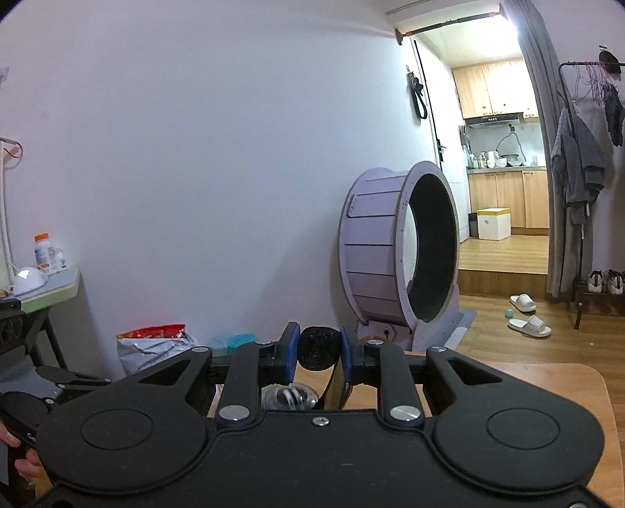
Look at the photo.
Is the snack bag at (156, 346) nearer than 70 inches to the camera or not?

Yes

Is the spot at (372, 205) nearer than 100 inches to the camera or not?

Yes

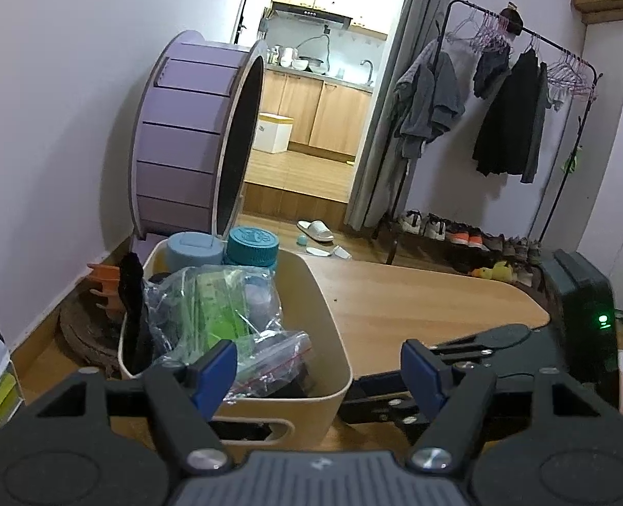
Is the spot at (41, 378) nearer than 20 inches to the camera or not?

No

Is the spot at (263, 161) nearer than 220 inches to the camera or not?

Yes

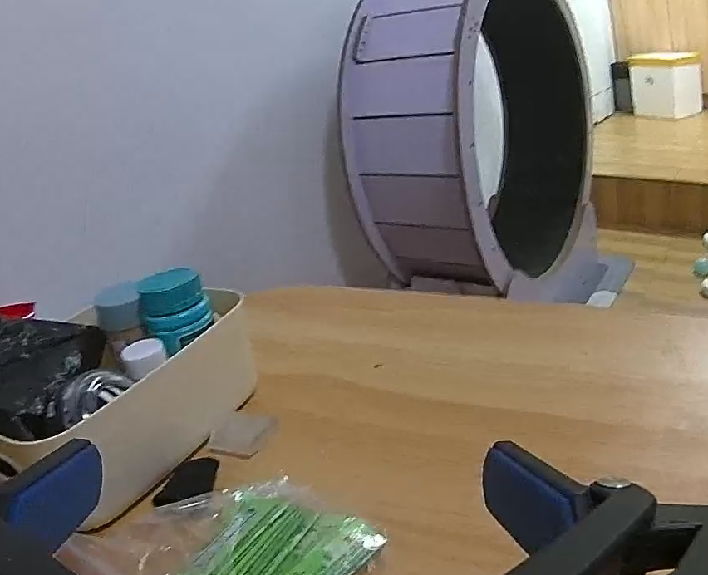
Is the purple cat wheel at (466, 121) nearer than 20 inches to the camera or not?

No

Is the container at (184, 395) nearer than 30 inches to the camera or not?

Yes

